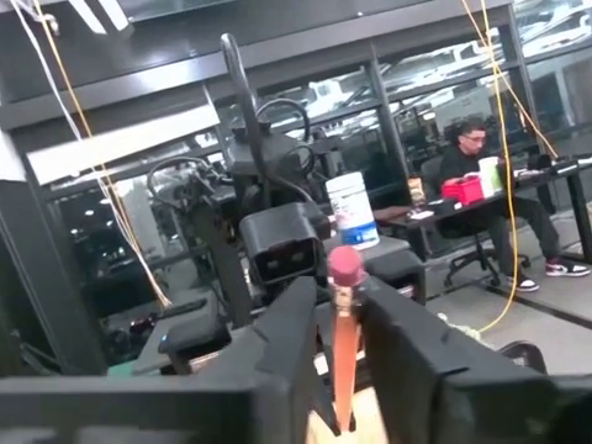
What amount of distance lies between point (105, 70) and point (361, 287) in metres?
3.889

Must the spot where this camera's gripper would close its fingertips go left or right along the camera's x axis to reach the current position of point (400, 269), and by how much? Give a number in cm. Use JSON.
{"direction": "right", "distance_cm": 6.7}

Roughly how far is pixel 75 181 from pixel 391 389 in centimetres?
395.6

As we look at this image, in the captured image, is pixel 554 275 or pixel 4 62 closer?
pixel 554 275

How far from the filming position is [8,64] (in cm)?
330.8

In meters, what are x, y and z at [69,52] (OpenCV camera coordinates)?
(-1.887, -1.415, 3.346)

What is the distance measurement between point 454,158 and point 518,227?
0.783 meters

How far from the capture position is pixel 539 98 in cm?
393.6

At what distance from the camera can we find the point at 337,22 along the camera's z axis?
3589 mm

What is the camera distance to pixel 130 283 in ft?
11.809

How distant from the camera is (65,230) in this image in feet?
11.539

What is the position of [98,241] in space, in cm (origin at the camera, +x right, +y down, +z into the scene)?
(-175.2, 17.0, 356.2)

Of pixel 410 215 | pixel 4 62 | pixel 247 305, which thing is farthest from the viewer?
pixel 4 62

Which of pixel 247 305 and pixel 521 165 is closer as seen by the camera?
pixel 247 305

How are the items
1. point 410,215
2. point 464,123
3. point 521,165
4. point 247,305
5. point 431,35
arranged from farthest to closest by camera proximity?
point 431,35 > point 464,123 > point 521,165 > point 410,215 > point 247,305

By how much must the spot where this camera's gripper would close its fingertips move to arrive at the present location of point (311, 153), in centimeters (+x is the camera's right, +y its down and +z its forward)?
(0.0, -7.4, 21.7)

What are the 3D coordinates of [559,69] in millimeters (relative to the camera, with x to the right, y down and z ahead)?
(2665, -1542, 3947)

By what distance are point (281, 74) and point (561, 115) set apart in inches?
112.75

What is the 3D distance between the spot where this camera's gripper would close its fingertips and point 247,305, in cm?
18.4

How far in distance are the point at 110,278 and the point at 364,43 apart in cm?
312.9

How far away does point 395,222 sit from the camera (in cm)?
245.3

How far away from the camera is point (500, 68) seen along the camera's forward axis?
151.67 inches

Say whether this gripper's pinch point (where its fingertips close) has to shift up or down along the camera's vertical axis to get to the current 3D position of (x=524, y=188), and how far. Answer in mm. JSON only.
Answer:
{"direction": "up", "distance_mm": 226}

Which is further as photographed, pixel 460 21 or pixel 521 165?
pixel 460 21

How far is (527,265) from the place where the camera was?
9.914ft

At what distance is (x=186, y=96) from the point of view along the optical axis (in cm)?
357.8

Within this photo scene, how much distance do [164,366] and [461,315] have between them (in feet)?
7.283
